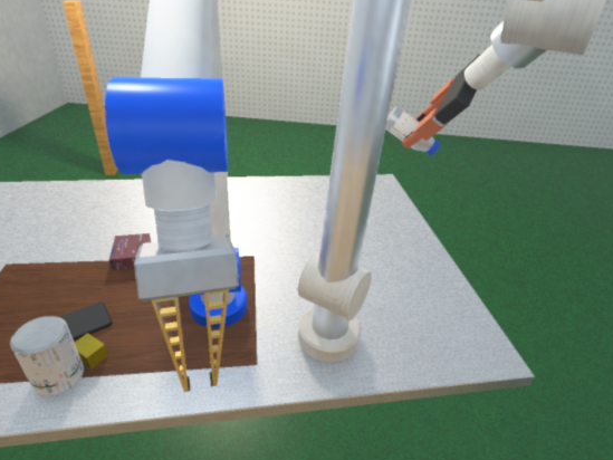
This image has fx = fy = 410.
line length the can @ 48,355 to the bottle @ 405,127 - 27.8 inches.
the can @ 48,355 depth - 24.0 inches.
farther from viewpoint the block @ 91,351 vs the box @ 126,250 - The box.
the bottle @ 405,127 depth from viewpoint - 30.6 inches.
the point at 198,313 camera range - 30.5 inches.
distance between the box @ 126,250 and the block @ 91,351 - 10.9 inches.
